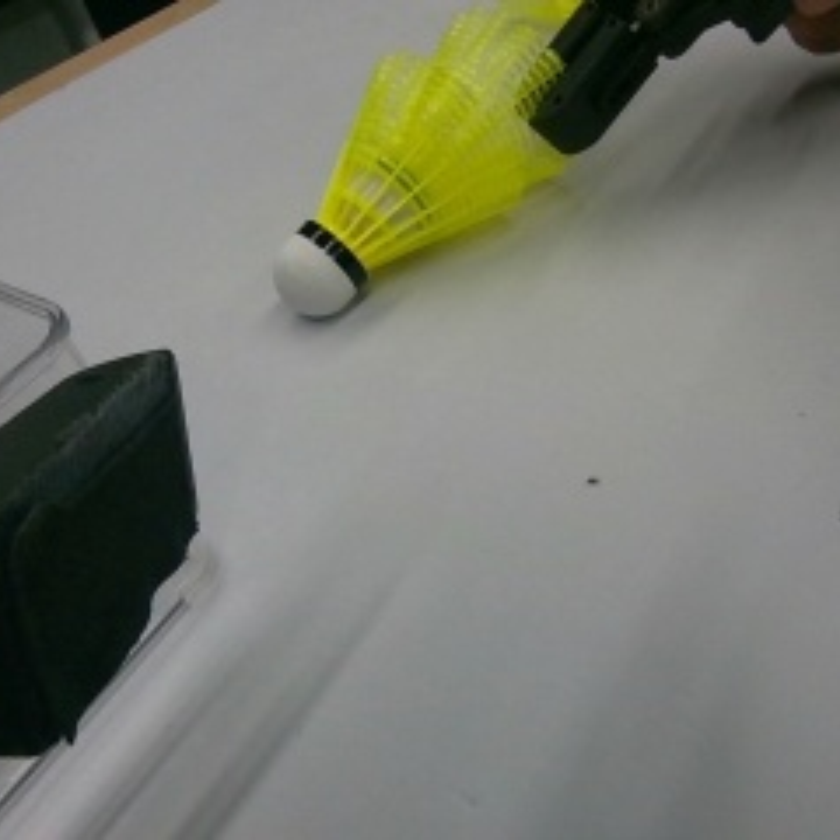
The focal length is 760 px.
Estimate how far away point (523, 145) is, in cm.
25.1
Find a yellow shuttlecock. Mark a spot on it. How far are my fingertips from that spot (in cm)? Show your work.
Where the fingertips would meet: pixel (533, 433), depth: about 11.2 cm
Yellow shuttlecock: pixel (442, 159), depth: about 24.0 cm
Ahead = object depth - fingertip depth = 24.0 - 11.2 = 12.8 cm
Right of the fingertips: about -1.7 cm
Down from the fingertips: about -8.5 cm
Straight-line distance = sqrt(ahead^2 + right^2 + down^2) = sqrt(12.8^2 + (-1.7)^2 + (-8.5)^2) = 15.5 cm
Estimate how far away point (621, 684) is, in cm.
15.3
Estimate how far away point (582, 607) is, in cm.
16.6
